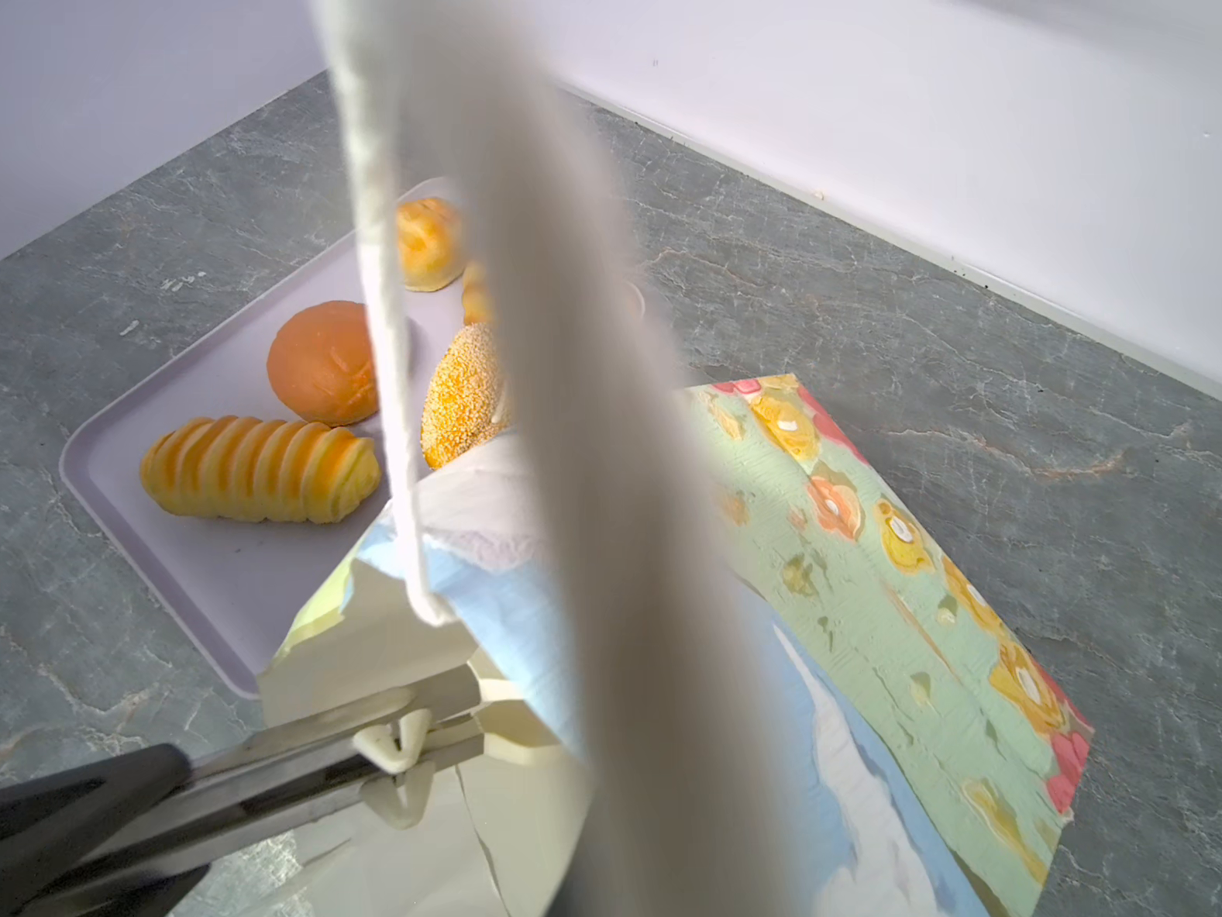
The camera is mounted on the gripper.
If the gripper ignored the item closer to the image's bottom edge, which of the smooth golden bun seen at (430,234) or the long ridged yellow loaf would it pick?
The smooth golden bun
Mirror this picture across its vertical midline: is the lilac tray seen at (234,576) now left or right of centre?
Right
